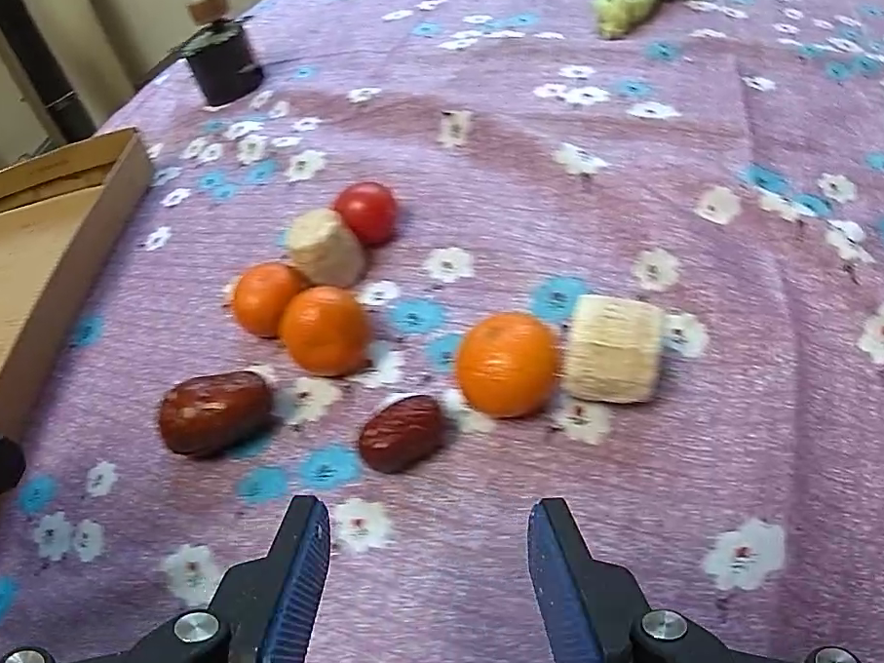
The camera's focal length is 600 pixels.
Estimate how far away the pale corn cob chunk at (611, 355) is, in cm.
19.4
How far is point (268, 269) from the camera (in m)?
0.249
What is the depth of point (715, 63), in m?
0.317
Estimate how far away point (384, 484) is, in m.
0.201
